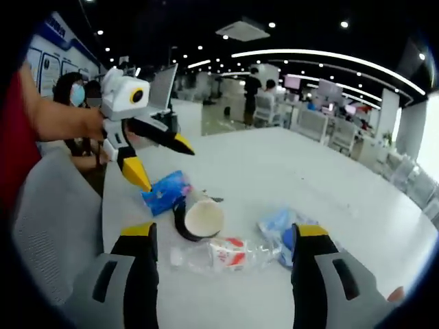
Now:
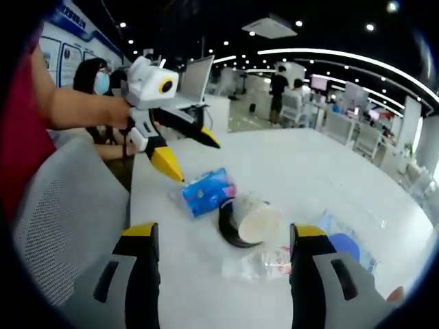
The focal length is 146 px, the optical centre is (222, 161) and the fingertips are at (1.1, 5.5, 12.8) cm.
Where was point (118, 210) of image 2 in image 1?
[91, 214]
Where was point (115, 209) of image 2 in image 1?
[89, 214]
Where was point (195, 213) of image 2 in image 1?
[154, 212]
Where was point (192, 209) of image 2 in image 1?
[151, 208]
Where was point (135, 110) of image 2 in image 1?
[108, 121]
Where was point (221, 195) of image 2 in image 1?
[177, 194]
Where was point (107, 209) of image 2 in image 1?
[82, 214]
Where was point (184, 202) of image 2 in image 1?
[144, 203]
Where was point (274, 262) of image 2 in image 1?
[215, 252]
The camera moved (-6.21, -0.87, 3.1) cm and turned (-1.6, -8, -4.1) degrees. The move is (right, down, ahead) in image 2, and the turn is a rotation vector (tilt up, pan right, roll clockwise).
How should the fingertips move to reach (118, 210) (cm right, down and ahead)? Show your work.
Same point in image 1: (91, 214)
Lens distortion: too large to triangulate
Estimated depth ≈ 24.4 cm
Right of the camera ≈ -22.6 cm
Down from the camera ≈ 10.5 cm
From the fingertips = (right, down, depth) - fingertips = (-22.6, 10.5, 24.4) - (1.1, 5.5, 12.8) = (-23.7, 5.0, 11.6) cm
Is that point where the fingertips would close? no
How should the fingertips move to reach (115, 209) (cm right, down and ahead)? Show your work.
Same point in image 1: (89, 214)
Lens distortion: too large to triangulate
Estimated depth ≈ 23.5 cm
Right of the camera ≈ -22.6 cm
Down from the camera ≈ 10.1 cm
From the fingertips = (right, down, depth) - fingertips = (-22.6, 10.1, 23.5) - (1.1, 5.5, 12.8) = (-23.7, 4.6, 10.7) cm
Is that point where the fingertips would close? no
